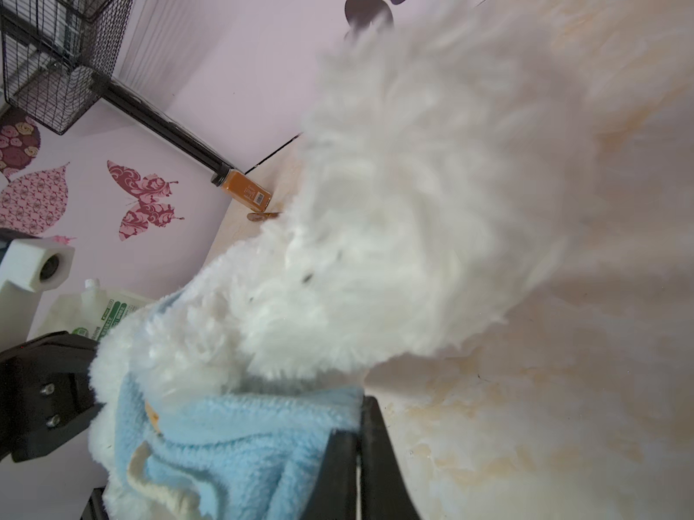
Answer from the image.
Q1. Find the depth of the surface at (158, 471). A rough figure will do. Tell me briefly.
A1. The depth is 5 inches.

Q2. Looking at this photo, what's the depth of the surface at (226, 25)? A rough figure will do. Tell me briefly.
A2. About 20 inches.

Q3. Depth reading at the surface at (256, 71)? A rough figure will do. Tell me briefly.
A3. Approximately 23 inches.

